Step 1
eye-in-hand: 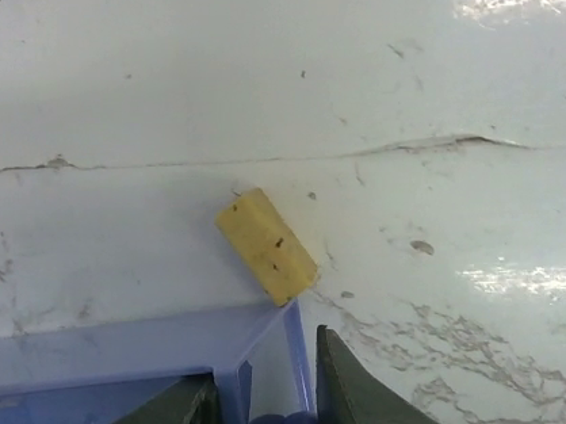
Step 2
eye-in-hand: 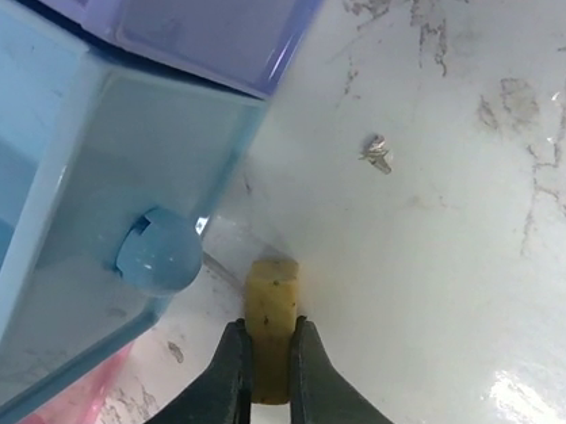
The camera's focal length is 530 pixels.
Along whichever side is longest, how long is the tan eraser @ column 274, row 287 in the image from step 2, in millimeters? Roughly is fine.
40 millimetres
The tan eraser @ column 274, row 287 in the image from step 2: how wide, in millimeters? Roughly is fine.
12 millimetres
